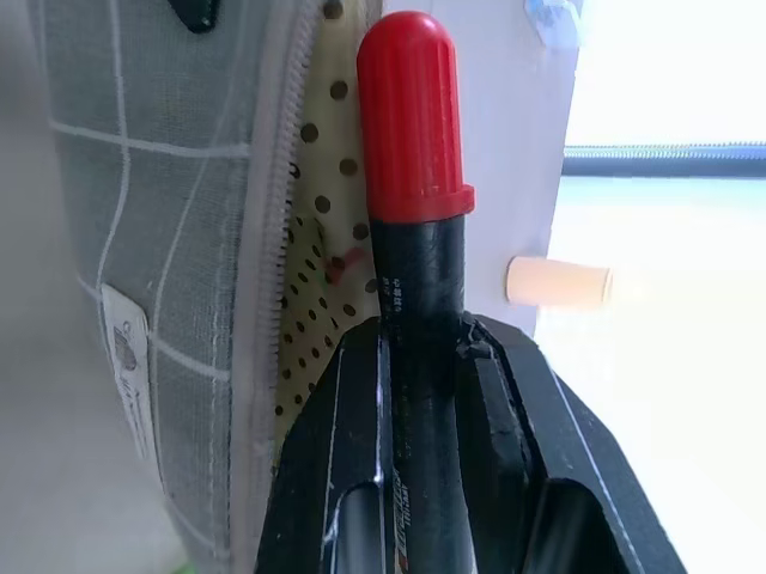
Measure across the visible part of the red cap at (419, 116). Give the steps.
Actual size ~ 1.7 cm
Opposite edges: (362, 121), (458, 113)
Size in pixels = sqrt((458 - 362)**2 + (121 - 113)**2) = 96 px
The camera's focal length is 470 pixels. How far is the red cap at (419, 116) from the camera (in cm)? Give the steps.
Distance from the camera = focal length * actual size / size in pixels = 470 * 1.7 / 96 = 8.3 cm
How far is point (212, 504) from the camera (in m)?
0.107
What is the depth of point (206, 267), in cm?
9.1
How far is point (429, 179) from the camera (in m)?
0.081
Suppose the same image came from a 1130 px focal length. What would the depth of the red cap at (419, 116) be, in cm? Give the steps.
Distance from the camera = focal length * actual size / size in pixels = 1130 * 1.7 / 96 = 20.0 cm
